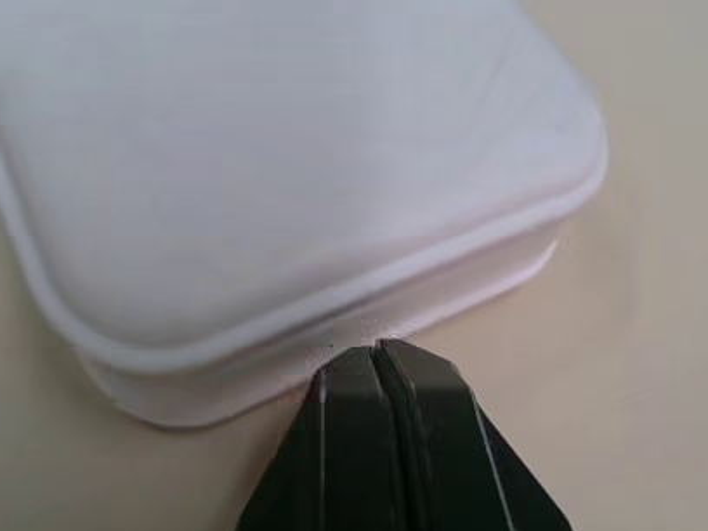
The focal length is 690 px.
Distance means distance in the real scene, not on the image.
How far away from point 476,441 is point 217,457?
44 millimetres

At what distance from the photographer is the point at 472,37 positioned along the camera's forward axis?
0.11 m

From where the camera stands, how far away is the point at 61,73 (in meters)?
0.10

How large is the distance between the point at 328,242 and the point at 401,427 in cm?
2.7

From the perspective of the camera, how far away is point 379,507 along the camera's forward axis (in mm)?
59

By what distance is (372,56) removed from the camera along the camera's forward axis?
104 millimetres

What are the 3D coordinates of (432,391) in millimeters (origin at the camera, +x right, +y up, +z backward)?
(8, -13, -71)

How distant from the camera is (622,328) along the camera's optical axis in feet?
0.38

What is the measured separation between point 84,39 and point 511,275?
0.242ft

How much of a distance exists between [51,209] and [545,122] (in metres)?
0.07

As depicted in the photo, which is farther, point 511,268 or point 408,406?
point 511,268

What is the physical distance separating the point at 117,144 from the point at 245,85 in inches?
0.78

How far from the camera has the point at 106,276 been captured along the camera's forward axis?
0.260 feet

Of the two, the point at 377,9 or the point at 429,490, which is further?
the point at 377,9

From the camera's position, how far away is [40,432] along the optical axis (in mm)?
96

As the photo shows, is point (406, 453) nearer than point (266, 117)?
Yes

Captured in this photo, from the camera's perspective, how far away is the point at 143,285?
7.9cm

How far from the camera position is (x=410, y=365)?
75 millimetres

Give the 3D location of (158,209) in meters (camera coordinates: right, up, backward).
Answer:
(-0.024, 0.007, -0.085)

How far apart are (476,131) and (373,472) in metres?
0.06

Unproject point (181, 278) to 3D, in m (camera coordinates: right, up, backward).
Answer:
(-0.020, -0.002, -0.080)
